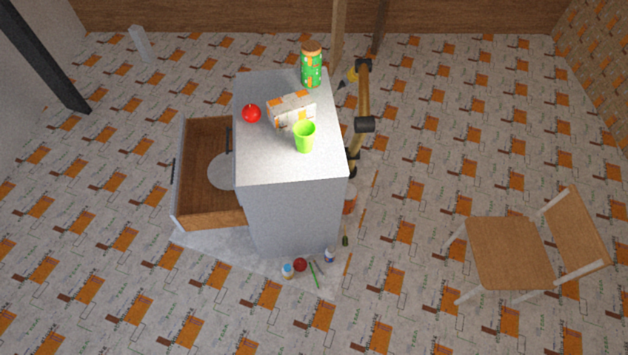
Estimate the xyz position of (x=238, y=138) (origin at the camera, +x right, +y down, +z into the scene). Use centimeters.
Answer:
(-23.1, -11.8, 104.5)

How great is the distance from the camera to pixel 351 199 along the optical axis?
1.461m

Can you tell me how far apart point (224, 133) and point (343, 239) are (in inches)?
26.68

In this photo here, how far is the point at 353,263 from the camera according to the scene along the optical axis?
2.391m

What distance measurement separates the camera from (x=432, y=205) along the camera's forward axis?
2.648m

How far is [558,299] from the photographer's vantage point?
2.279 meters

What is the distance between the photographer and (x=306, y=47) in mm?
1048

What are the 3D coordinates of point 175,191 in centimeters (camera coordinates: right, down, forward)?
(-45.5, 4.5, 112.9)

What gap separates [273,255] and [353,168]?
558 millimetres

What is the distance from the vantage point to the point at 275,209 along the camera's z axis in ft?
3.596

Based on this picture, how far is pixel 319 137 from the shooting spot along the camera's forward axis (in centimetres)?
105.2

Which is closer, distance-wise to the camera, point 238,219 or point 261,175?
point 261,175

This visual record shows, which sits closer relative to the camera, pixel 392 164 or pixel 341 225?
pixel 341 225

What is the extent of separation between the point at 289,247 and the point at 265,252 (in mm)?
105

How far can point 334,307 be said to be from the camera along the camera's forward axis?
7.324 feet

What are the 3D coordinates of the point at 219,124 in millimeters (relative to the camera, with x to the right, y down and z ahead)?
(-378, -212, 1374)

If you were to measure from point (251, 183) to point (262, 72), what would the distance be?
46.1cm

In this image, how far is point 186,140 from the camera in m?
1.288

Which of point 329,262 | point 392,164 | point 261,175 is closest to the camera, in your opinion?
point 261,175

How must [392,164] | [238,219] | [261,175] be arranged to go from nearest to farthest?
1. [261,175]
2. [238,219]
3. [392,164]

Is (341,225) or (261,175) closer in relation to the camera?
(261,175)

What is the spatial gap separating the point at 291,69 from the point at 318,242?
0.673 m

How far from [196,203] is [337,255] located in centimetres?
62.2
